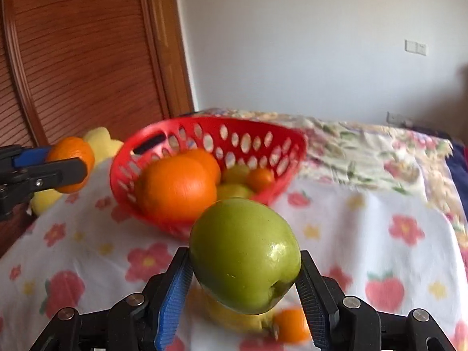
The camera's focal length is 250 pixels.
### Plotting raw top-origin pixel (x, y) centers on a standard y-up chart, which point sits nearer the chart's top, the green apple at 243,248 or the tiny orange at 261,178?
the green apple

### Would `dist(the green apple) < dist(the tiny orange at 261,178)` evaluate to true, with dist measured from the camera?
yes

